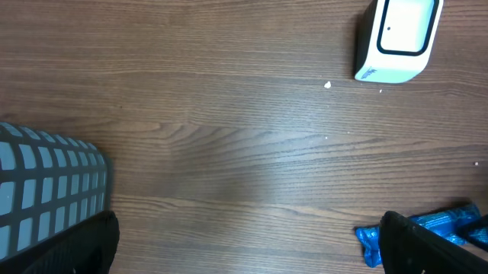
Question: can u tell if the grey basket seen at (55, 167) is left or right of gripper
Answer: Left, no doubt.

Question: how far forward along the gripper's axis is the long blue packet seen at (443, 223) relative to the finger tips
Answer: Around 8.1 in forward.

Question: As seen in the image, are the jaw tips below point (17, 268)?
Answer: No.

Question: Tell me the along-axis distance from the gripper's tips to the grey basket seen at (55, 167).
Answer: The grey basket seen at (55, 167): 5.7 in.

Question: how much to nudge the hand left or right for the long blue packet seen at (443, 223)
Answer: From here, 11.8 in to the right.

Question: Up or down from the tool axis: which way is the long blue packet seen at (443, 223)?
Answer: The gripper should go down.

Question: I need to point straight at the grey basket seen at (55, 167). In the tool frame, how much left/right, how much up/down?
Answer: Move the gripper 7.8 in to the left and 2.7 in down.

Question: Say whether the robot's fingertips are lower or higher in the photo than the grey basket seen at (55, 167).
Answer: The robot's fingertips are lower in the photo.

